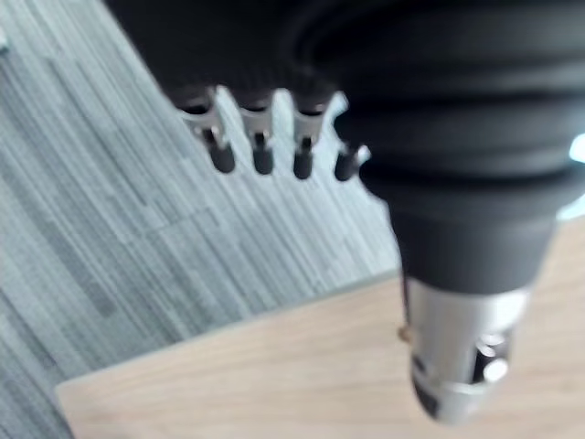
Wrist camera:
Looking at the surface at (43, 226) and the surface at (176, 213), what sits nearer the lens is the surface at (43, 226).
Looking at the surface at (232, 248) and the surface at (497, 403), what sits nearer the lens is the surface at (497, 403).
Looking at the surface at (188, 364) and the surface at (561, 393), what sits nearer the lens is the surface at (561, 393).
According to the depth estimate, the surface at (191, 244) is 32.1 inches from the camera.
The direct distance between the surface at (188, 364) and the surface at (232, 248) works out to 28.9 inches.
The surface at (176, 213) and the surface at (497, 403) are 33.4 inches apart.
